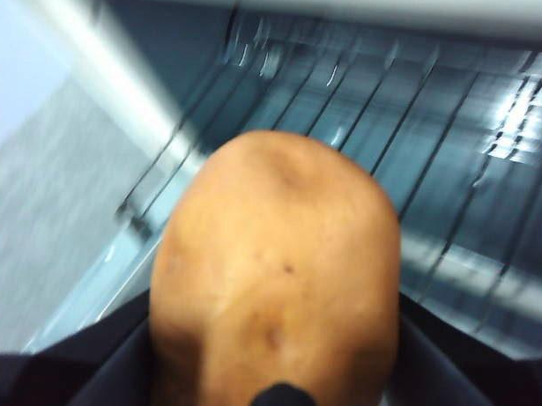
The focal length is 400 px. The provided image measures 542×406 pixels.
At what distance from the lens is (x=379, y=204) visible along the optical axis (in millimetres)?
87

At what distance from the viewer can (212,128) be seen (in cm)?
29.2

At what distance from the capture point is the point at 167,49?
23.8 centimetres

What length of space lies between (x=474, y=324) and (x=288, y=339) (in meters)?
0.17

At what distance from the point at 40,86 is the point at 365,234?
1.719ft

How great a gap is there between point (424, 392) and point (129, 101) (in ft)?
0.74

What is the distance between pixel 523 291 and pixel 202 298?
18.6 cm

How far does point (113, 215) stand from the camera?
0.36 meters

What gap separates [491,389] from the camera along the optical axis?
0.07 metres

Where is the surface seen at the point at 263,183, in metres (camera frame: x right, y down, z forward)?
(-0.001, -0.004, 0.082)

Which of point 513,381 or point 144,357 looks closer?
point 513,381

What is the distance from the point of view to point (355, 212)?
0.270 feet

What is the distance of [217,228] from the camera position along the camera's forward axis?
0.260 ft

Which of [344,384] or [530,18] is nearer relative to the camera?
[344,384]

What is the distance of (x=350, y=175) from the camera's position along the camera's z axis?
89 mm

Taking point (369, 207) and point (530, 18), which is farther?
point (530, 18)

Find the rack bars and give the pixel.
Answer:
(447, 127)

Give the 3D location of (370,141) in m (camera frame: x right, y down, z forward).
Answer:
(0.068, -0.042, 0.272)
